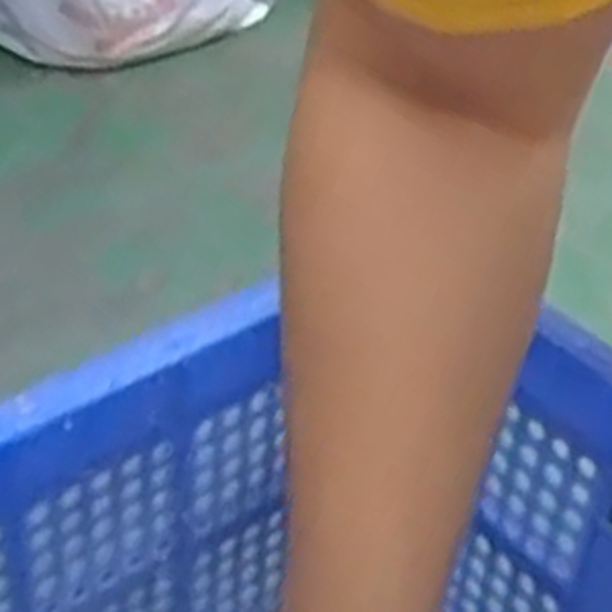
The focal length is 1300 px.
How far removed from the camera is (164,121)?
4.954 feet

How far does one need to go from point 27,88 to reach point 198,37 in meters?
0.22

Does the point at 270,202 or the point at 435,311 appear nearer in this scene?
the point at 435,311

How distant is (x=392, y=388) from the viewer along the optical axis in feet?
1.22

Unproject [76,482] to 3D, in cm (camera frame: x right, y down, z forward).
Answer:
(-8.2, 6.2, 47.5)

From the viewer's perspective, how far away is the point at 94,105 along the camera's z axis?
1.52 metres

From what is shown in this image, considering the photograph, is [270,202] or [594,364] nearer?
[594,364]

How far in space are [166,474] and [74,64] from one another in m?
1.13

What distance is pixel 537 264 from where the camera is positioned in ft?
1.26

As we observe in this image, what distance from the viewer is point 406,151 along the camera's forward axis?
1.182ft

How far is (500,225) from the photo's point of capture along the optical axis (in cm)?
37.4

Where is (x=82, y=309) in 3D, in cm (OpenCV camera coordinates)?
(-22.7, 0.2, 132.7)

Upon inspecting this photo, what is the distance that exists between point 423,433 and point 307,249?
2.44 inches

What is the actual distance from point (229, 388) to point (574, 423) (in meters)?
0.13

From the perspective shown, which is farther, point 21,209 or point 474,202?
point 21,209

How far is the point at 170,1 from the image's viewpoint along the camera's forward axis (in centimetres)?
151.4

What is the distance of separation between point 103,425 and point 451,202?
16.4 cm

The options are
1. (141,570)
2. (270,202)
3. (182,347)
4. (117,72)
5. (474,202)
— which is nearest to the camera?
(474,202)

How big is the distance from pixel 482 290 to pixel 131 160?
44.73 inches

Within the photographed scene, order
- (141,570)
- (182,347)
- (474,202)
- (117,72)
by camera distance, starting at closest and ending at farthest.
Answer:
(474,202), (182,347), (141,570), (117,72)

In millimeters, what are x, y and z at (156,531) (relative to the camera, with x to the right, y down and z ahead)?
(-59, 87, 523)

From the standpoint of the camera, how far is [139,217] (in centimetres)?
140.3

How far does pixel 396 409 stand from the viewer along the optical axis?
0.37 m
